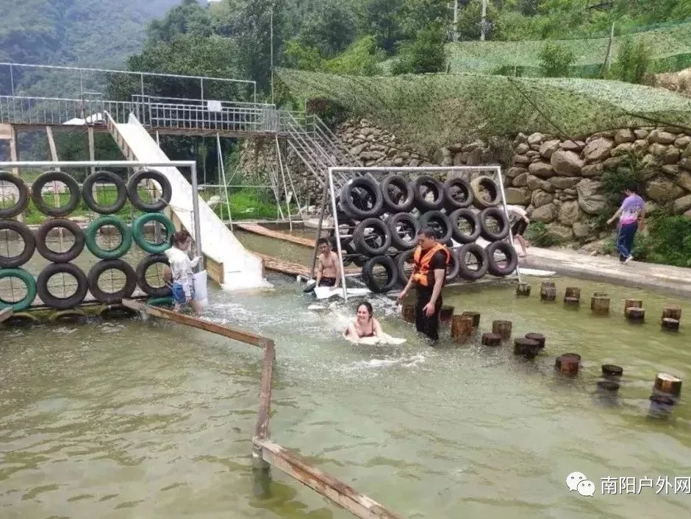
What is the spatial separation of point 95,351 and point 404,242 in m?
5.00

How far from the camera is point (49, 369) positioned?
249 inches

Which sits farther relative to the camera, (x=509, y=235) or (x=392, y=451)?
(x=509, y=235)

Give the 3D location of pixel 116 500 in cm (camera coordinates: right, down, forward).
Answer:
(-154, 162, 393)

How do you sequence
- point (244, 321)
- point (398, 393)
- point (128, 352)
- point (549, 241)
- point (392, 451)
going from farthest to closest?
point (549, 241) > point (244, 321) > point (128, 352) > point (398, 393) > point (392, 451)

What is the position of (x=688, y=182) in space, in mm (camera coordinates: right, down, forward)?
(6699, -1509, 11531)

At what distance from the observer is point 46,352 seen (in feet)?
22.6

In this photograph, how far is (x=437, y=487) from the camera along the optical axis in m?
4.13

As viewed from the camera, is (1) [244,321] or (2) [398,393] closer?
(2) [398,393]

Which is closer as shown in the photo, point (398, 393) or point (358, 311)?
point (398, 393)

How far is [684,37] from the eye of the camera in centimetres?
1553

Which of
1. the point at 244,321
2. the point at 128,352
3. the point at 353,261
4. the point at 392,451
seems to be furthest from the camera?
the point at 353,261

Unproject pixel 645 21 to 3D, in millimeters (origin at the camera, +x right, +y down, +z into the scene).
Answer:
(11099, -8779, 21798)

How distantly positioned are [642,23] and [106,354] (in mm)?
21857

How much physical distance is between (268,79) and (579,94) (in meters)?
23.1

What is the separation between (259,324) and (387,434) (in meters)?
3.56

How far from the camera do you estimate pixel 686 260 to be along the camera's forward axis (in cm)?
1100

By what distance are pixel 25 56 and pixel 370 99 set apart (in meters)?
75.7

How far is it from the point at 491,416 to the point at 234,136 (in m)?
14.4

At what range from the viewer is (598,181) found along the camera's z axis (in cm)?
1293

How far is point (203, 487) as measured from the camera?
4.09m

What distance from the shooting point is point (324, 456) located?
14.9 ft

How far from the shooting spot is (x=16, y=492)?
4.01 meters
